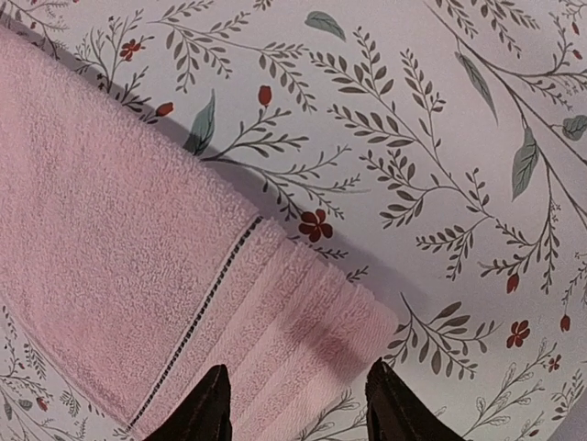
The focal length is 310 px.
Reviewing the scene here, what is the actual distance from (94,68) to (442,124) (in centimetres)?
19.0

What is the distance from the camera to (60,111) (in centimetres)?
13.9

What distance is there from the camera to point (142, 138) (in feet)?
0.453

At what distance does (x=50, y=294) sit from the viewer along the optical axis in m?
0.145

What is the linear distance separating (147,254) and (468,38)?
0.199 m

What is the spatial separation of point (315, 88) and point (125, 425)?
0.726ft

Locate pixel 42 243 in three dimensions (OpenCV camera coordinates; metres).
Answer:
(-0.151, 0.015, 0.145)

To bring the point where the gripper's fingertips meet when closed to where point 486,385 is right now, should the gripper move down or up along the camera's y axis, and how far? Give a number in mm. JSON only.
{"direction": "down", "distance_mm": 40}

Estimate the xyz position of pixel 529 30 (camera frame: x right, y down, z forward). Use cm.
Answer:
(14.0, -11.1, 12.6)

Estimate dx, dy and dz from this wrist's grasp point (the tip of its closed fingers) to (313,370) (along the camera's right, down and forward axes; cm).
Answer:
(0.7, 1.9, 4.1)

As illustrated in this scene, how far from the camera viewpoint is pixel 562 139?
12.7cm

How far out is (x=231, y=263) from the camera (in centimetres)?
13.7

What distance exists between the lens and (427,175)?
0.436 feet

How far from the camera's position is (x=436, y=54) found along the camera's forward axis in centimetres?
13.0

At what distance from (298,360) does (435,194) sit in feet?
0.328

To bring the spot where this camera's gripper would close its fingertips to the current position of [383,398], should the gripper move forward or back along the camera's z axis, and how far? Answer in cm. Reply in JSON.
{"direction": "back", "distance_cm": 1.9}

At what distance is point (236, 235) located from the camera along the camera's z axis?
0.449 feet

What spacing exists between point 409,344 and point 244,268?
86mm

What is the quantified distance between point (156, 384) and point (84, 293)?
6.4 cm

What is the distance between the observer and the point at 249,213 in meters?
0.137

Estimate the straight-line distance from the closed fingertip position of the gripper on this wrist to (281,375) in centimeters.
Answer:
5.2

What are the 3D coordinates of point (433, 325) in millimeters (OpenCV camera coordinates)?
(67, 52, 135)
